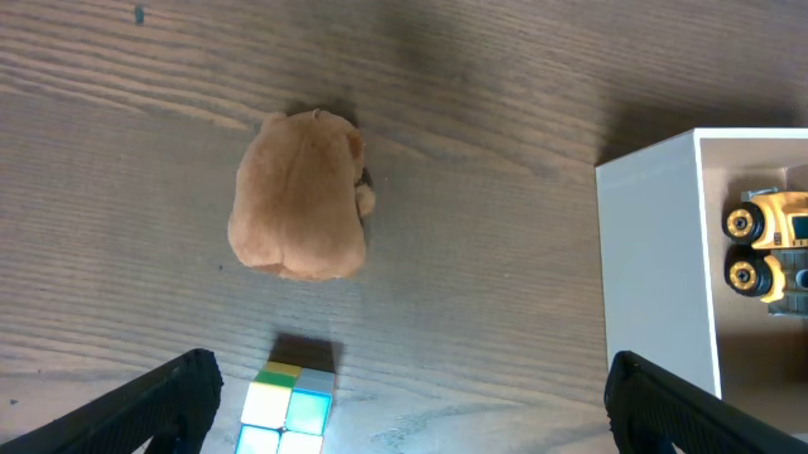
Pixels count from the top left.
Scanning the image from right to left, is the brown plush toy passed before the yellow truck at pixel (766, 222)? no
Which one, the brown plush toy or the yellow truck, is not the leftmost of the two? the yellow truck
